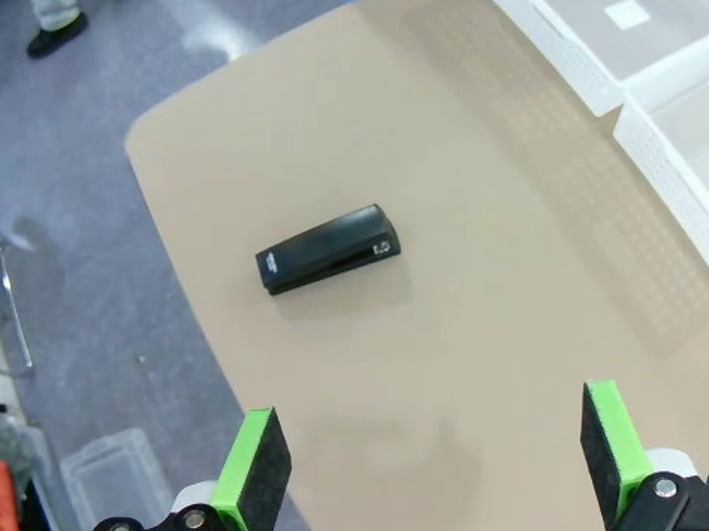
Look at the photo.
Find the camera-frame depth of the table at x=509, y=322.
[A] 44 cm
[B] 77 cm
[A]

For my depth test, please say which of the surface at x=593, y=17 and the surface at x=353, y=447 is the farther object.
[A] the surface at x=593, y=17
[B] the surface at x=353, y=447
[A]

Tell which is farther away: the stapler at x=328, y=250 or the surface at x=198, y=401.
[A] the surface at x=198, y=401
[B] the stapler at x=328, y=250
[A]

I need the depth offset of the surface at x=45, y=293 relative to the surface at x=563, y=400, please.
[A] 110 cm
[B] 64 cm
[A]

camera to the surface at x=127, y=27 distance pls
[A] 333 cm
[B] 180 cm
[B]

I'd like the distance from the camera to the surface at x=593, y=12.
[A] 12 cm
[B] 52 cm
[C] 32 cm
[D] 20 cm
[B]

